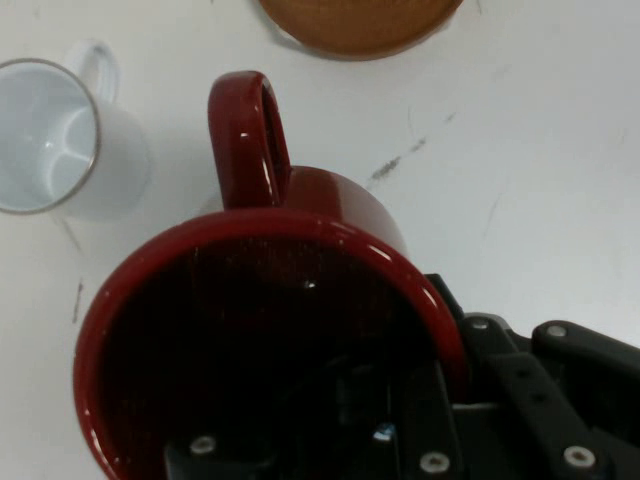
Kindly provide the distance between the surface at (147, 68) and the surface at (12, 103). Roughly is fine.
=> ~3 inches
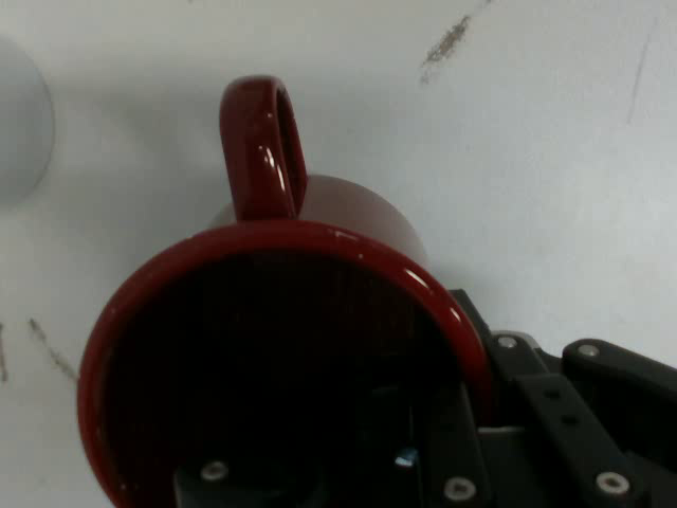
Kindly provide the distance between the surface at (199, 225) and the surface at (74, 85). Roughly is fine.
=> ~3 inches
